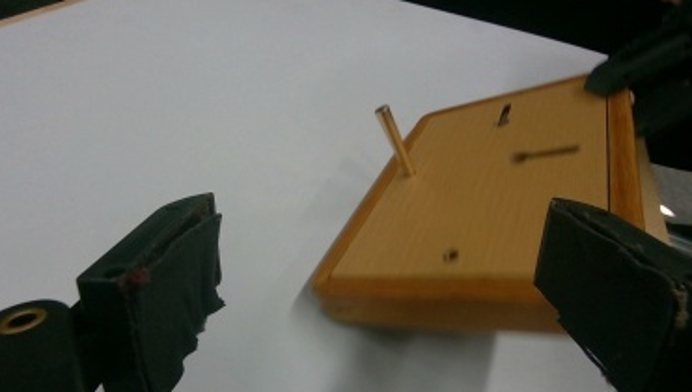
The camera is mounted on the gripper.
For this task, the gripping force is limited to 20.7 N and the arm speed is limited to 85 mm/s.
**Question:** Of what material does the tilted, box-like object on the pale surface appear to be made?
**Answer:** It appears to be made of wood.

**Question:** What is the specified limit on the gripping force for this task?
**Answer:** The gripping force is limited to 20.7 N.

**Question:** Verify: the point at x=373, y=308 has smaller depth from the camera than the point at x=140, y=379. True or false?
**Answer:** false

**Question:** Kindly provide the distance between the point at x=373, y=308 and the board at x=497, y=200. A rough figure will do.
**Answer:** about 7 cm

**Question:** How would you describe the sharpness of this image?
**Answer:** Slightly blurred, soft focus

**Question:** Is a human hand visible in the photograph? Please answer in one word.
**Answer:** No

